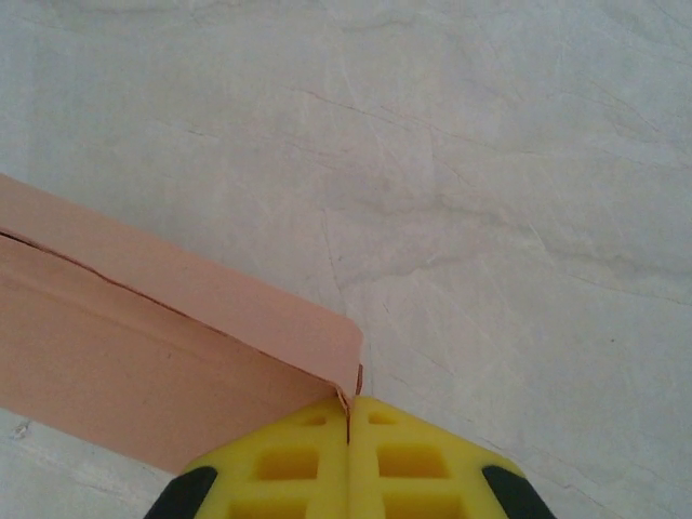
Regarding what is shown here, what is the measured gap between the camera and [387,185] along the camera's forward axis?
8.96 inches

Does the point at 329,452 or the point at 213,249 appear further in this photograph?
the point at 213,249

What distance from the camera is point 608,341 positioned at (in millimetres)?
220

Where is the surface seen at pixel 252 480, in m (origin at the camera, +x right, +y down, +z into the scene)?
(-0.013, 0.033, 0.063)

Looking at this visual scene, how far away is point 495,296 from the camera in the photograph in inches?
8.69

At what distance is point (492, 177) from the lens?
232 millimetres

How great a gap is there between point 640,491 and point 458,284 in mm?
134

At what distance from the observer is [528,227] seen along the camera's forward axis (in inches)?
8.98

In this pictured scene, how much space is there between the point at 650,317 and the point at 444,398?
12.0 cm

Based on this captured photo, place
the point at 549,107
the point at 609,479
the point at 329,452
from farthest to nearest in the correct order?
1. the point at 549,107
2. the point at 609,479
3. the point at 329,452

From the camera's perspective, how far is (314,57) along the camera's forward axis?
0.238 metres

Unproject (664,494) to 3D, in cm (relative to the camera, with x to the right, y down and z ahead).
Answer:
(16.0, 11.6, 20.9)

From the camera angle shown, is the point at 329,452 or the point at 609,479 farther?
the point at 609,479

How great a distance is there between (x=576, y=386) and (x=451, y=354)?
67 millimetres

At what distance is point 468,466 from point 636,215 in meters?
0.230

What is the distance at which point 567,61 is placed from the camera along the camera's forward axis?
247 millimetres

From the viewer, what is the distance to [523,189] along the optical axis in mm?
232
